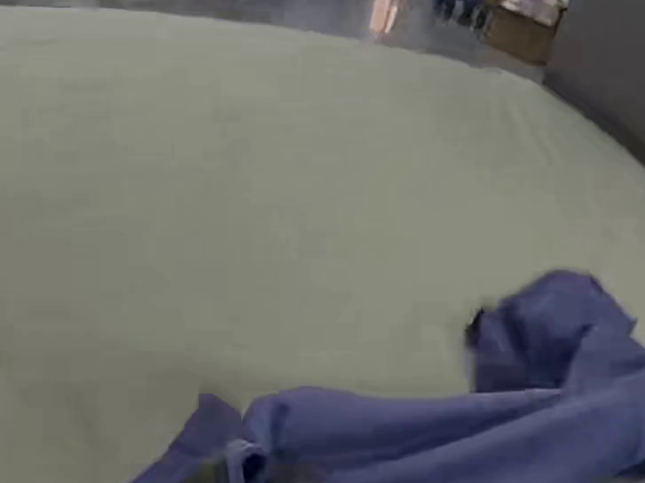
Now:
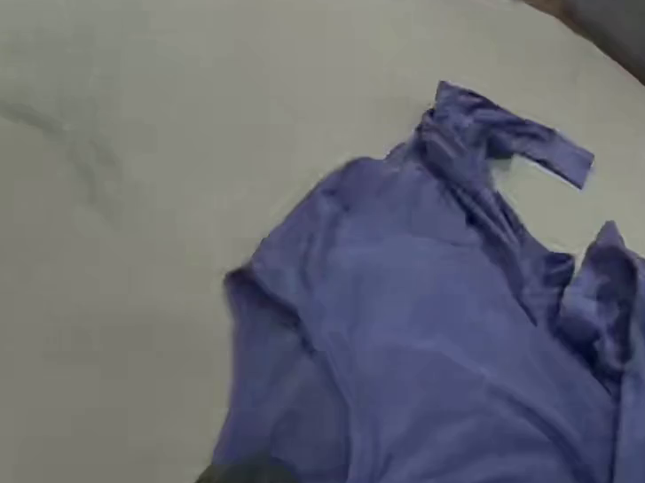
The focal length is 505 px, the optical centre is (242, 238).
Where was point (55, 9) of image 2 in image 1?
[9, 147]
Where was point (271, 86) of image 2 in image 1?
[265, 263]
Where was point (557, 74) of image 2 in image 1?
[557, 170]
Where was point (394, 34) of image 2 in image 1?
[389, 150]
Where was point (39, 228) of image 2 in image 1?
out of view
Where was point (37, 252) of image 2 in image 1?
out of view
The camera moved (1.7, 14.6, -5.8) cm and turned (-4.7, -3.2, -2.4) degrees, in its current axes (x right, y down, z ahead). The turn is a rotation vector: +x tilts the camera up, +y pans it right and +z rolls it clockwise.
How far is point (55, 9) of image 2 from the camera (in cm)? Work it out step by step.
In image 1: (9, 147)
Lens distortion: too large to triangulate
Depth ≈ 60.3 cm
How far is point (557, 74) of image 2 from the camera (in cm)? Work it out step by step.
In image 1: (557, 170)
Lens distortion: too large to triangulate
Depth ≈ 77.2 cm
